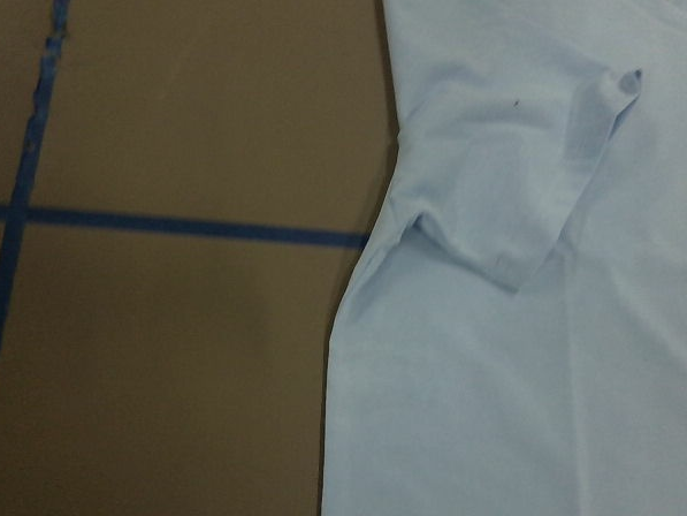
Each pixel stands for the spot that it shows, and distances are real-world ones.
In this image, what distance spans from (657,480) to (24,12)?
45.6 cm

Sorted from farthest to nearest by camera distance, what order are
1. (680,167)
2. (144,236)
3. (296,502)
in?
(680,167) → (144,236) → (296,502)

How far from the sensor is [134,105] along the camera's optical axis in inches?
12.18

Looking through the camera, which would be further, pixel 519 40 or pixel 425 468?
pixel 519 40

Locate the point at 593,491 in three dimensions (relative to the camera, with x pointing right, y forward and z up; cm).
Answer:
(13.8, 29.6, -12.9)

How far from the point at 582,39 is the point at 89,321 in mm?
362

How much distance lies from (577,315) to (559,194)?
2.91 inches

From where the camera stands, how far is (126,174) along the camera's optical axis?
299mm

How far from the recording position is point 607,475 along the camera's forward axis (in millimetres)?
299

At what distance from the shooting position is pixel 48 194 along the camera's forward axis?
29.1 cm

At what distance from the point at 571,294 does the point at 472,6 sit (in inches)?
7.89

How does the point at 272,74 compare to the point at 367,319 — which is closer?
the point at 367,319

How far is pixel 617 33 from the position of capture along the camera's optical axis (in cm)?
37.7

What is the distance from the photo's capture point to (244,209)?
0.30 meters

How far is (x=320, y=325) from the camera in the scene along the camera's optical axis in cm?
29.6

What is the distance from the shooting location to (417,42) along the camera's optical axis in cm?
34.3

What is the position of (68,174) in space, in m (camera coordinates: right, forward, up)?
(-0.152, 0.295, 0.046)

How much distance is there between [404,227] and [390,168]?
4.2 centimetres

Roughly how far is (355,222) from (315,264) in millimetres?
34

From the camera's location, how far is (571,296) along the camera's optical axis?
321 millimetres

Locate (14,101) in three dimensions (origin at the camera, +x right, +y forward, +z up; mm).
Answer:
(-186, 301, 88)

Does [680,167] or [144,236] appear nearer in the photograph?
[144,236]

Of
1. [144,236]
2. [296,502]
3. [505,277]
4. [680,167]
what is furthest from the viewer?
[680,167]
